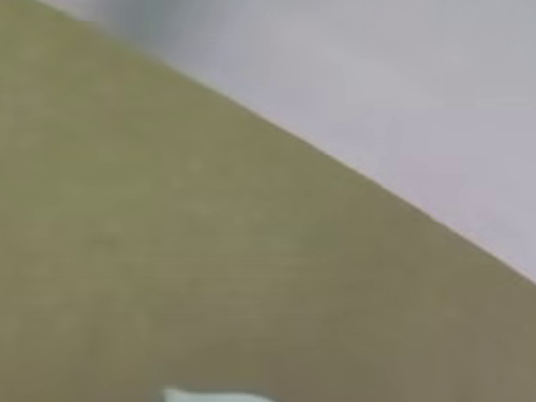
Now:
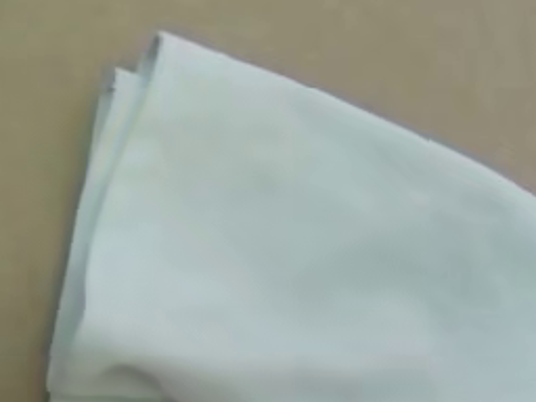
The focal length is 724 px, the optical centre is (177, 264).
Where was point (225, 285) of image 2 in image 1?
out of view
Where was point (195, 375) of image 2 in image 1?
out of view
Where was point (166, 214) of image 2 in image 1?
out of view
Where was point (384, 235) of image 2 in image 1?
out of view
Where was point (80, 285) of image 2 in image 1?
out of view
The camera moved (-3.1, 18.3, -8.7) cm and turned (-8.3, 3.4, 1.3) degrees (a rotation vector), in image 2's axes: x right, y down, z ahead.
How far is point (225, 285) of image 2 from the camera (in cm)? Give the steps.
Same point in image 1: out of view, so can't triangulate
Depth by eye ≈ 23.8 cm
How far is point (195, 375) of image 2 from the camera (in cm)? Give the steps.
Same point in image 1: out of view, so can't triangulate
Depth by eye ≈ 22.3 cm
